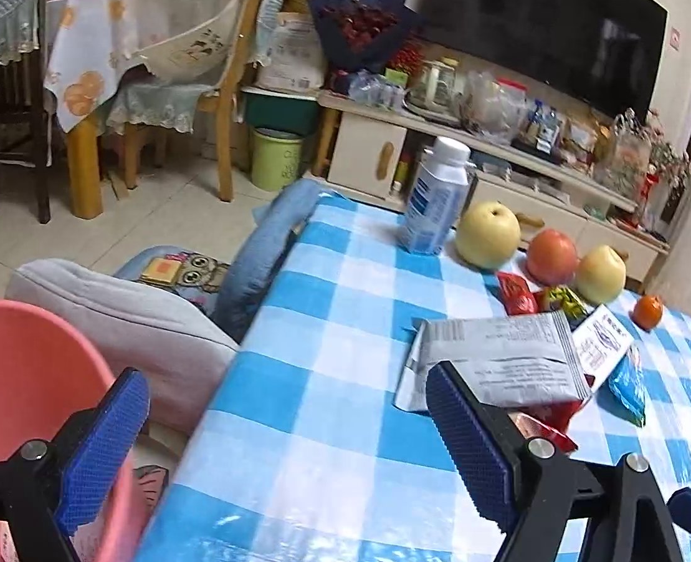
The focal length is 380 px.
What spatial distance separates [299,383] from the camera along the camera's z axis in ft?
0.834

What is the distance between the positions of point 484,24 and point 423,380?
1.585 m

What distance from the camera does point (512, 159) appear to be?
1321 mm

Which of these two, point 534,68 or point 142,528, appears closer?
point 142,528

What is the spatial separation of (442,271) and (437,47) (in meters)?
1.357

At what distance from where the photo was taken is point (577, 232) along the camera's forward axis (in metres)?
1.411

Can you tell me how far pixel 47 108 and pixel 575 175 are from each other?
6.386 ft

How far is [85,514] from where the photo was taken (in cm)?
5.7

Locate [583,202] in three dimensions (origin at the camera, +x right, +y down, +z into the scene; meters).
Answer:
(1.048, -0.319, 1.403)

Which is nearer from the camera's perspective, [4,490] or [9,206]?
[4,490]

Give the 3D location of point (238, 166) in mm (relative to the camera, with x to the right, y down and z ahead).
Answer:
(-477, -524, 1639)

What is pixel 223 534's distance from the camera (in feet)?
0.515

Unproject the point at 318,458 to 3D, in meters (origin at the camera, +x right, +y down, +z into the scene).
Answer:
(-0.013, 0.106, 0.210)

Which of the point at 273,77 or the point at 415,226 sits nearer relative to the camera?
the point at 415,226

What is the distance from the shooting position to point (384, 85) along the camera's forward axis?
4.061ft

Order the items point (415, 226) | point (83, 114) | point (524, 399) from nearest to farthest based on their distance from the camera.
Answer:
point (524, 399), point (415, 226), point (83, 114)

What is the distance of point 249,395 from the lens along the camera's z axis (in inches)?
9.27

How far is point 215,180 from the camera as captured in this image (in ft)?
5.017

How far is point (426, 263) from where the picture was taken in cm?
43.2

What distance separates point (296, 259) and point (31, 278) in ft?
0.838

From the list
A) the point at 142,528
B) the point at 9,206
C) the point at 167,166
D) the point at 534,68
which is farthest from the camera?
the point at 167,166

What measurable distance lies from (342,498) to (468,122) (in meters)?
1.402

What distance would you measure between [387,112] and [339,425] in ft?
4.114
